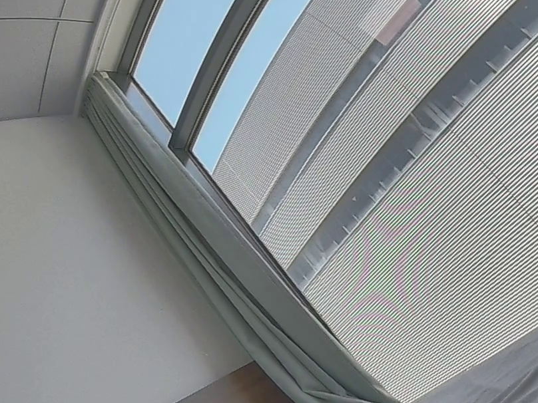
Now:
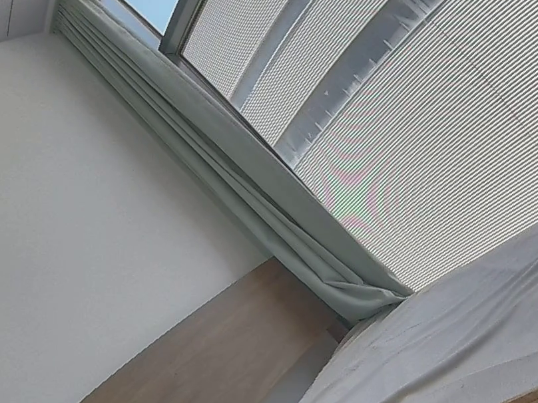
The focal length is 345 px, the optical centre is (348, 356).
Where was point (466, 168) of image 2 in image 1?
[456, 269]
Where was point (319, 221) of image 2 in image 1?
[301, 325]
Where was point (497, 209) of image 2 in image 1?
[492, 313]
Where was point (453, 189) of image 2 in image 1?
[443, 293]
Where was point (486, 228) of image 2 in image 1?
[480, 335]
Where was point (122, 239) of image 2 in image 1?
[103, 327]
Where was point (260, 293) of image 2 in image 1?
[237, 397]
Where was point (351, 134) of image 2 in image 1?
[336, 234]
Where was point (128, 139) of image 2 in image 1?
[130, 228]
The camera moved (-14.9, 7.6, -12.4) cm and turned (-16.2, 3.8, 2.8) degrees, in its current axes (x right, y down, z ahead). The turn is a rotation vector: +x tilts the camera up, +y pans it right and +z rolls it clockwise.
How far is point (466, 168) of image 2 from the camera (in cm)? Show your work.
Same point in image 1: (456, 269)
Lens distortion: too large to triangulate
Depth by eye ~ 101.3 cm
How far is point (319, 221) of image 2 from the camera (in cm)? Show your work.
Same point in image 1: (301, 325)
Lens distortion: too large to triangulate
Depth by eye ~ 125.8 cm
